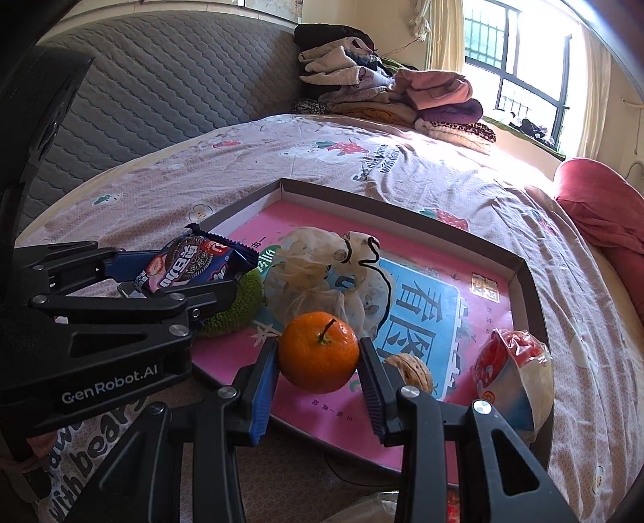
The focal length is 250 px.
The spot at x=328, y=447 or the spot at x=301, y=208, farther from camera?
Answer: the spot at x=301, y=208
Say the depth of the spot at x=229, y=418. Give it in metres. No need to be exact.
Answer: 0.07 metres
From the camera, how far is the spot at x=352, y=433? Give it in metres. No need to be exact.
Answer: 0.11 metres
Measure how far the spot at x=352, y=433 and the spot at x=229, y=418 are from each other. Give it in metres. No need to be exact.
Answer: 0.07 metres
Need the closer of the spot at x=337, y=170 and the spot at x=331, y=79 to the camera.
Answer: the spot at x=337, y=170
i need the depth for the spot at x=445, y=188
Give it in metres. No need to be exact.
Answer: 0.37 metres
